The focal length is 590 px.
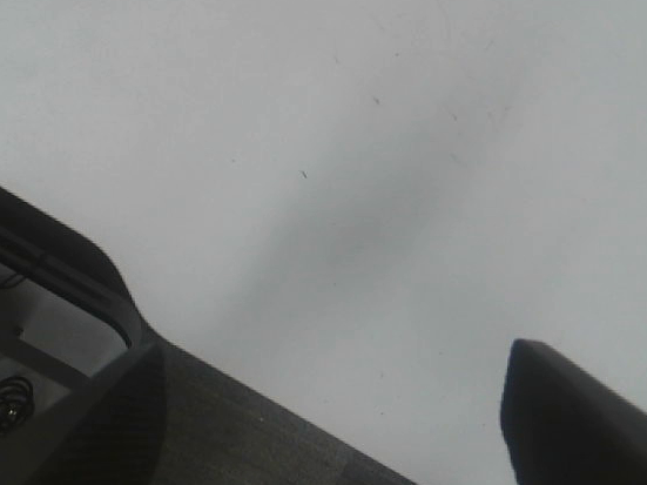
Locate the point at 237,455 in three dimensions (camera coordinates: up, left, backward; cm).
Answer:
(-37.9, 15.2, -106.1)

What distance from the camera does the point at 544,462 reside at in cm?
10.4

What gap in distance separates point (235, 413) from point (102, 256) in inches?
31.48

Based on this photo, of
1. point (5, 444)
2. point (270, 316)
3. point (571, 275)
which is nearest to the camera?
point (5, 444)

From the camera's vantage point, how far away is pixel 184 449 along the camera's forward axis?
105.0cm

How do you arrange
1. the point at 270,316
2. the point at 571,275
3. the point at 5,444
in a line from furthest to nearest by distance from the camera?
1. the point at 571,275
2. the point at 270,316
3. the point at 5,444

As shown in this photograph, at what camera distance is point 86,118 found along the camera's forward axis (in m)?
0.286

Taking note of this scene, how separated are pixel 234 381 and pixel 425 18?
22.1 cm

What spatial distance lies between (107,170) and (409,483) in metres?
0.249

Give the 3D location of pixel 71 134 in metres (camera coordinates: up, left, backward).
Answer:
(0.052, 0.121, -0.286)

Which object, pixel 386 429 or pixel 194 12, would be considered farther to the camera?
pixel 386 429

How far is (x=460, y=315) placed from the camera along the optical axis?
1.125 ft

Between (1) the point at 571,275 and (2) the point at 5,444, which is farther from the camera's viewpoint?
(1) the point at 571,275

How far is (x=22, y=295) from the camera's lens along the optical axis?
693mm

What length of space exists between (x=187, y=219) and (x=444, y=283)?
14.8cm

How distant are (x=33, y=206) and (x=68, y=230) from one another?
0.064 ft

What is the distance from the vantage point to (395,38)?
30.7cm

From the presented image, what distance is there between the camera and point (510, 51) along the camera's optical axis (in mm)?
320

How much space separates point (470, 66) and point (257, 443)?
893mm

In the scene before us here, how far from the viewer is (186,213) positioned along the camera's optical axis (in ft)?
0.991

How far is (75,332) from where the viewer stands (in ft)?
2.331

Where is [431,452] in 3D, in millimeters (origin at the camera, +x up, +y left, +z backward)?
(-125, -65, -353)

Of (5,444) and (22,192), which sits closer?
(5,444)
